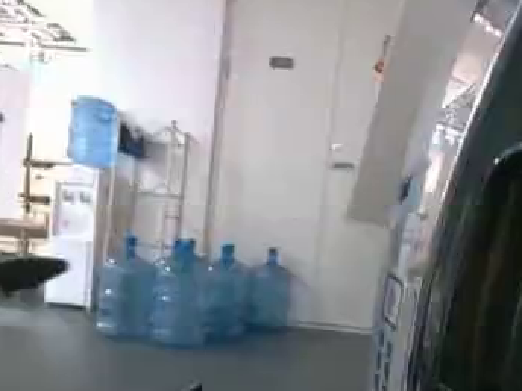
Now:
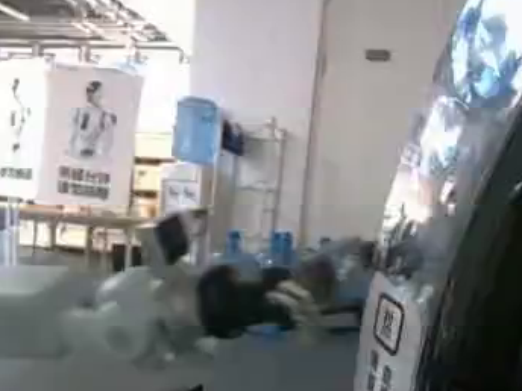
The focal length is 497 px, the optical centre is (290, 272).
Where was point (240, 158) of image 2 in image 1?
[140, 162]
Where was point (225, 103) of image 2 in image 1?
[124, 105]
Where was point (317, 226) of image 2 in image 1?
[222, 233]
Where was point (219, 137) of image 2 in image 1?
[117, 139]
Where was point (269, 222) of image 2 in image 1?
[171, 228]
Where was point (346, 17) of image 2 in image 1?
[249, 23]
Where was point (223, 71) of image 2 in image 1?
[122, 72]
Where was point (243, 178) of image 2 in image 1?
[144, 182]
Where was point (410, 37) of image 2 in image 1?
[312, 46]
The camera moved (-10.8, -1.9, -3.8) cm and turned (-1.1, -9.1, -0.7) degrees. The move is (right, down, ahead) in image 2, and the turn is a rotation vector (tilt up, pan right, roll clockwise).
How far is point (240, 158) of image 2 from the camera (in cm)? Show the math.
Same point in image 1: (140, 162)
Lens distortion: small
With the camera's turn undone = (140, 162) rotated by (1.1, 9.1, 0.7) degrees = (224, 155)
Disparity in x = 224 - 240 = -16 px
Pixels from centre = 224 - 290 = -66 px
Depth = (focal length * move right - pixels from centre * move ahead) / disparity = (497 * (-10.8) - (-66) * (-3.8)) / (-16) = (-5367.6 - 250.8) / (-16) = -5618.4 / (-16) = 351.1 cm
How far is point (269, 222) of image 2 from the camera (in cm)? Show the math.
Same point in image 1: (171, 228)
Lens distortion: small
With the camera's turn undone = (171, 228) rotated by (1.1, 9.1, 0.7) degrees = (253, 219)
Disparity in x = 253 - 269 = -16 px
Pixels from centre = 253 - 290 = -37 px
Depth = (focal length * move right - pixels from centre * move ahead) / disparity = (497 * (-10.8) - (-37) * (-3.8)) / (-16) = (-5367.6 - 140.6) / (-16) = -5508.2 / (-16) = 344.3 cm
